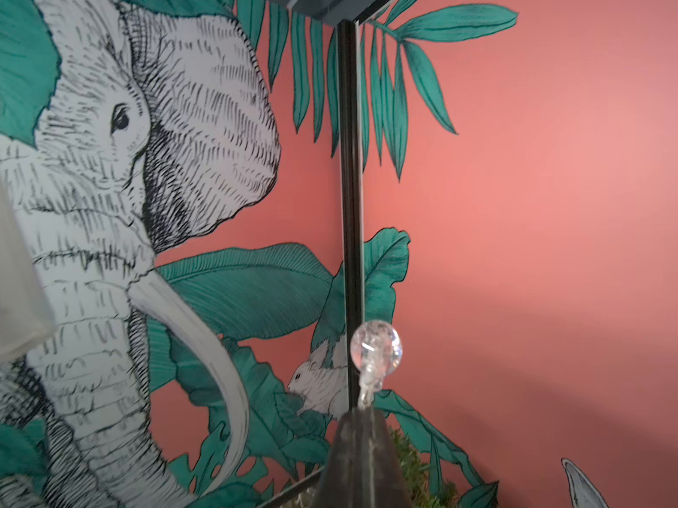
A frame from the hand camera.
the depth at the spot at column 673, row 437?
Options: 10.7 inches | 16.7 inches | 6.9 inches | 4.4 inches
10.7 inches
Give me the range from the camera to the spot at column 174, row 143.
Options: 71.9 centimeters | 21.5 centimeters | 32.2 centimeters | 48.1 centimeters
48.1 centimeters
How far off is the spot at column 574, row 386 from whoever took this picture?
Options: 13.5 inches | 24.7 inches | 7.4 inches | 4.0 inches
13.5 inches
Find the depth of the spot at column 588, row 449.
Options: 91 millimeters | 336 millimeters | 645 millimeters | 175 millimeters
336 millimeters
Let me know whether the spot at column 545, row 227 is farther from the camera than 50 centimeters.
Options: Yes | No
No
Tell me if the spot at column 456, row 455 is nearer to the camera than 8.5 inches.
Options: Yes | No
No
